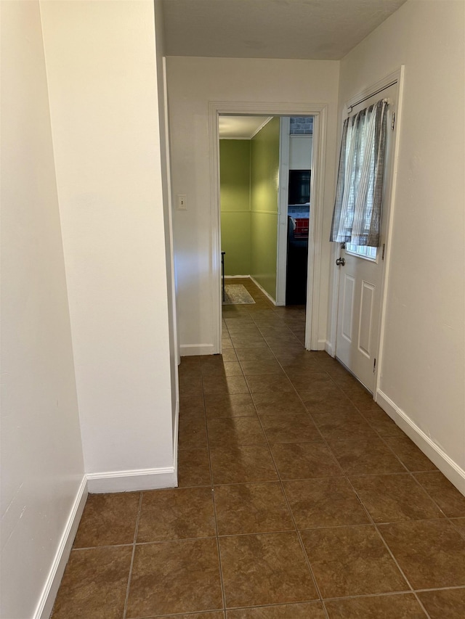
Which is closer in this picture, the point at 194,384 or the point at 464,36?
the point at 464,36

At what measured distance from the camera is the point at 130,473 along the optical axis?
2.04 metres

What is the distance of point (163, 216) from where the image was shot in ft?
6.09

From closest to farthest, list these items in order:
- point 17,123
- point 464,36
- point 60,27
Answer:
point 17,123 → point 60,27 → point 464,36

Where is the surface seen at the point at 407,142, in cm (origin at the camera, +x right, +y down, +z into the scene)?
(98, -93, 244)

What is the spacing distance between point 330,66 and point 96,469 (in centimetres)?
330

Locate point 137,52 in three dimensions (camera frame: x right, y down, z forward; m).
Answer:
(-0.36, -0.98, 1.66)

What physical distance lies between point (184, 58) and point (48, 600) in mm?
3430

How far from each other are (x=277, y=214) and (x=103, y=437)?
4115mm

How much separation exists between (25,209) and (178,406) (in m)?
1.75

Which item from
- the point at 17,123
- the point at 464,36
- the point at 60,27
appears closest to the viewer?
the point at 17,123

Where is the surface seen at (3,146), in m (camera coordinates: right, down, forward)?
(-0.64, -0.45, 1.22)

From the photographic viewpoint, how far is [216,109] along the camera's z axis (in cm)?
342

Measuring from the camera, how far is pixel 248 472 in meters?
2.19

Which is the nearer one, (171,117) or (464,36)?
(464,36)

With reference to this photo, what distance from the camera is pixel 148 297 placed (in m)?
1.86

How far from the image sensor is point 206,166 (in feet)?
11.6

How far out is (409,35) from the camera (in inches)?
93.7

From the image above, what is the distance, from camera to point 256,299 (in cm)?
616

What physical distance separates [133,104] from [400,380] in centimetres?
206

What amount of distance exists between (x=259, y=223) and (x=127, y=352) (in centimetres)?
531

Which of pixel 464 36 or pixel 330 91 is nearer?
pixel 464 36

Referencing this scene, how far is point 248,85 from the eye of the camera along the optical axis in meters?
3.40
